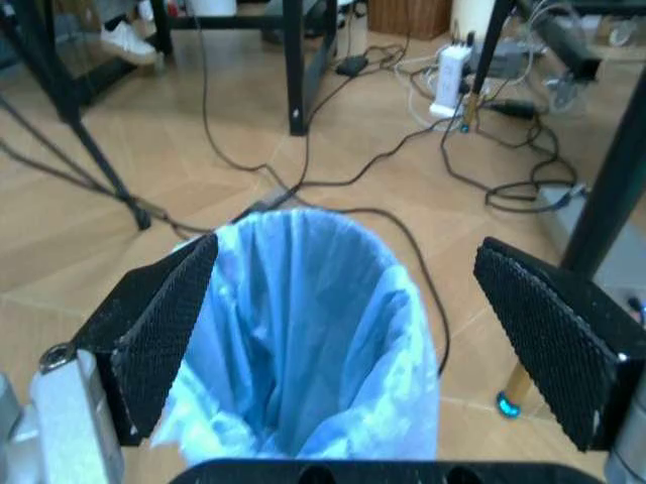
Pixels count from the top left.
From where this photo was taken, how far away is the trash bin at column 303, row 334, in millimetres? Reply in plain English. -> It's about 408 millimeters away.
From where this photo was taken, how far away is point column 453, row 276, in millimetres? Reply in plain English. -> It's about 653 millimeters away.
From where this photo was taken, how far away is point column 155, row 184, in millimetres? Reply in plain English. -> It's about 917 millimeters away.
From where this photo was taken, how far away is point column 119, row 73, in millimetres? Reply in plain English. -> It's about 1411 millimeters away.
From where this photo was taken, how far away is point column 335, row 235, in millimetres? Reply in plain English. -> It's about 366 millimeters away.
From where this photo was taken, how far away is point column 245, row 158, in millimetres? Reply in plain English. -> It's about 986 millimeters away.
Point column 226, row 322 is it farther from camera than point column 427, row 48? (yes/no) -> No
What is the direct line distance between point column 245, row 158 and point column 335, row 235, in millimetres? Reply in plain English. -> It's about 692 millimeters.
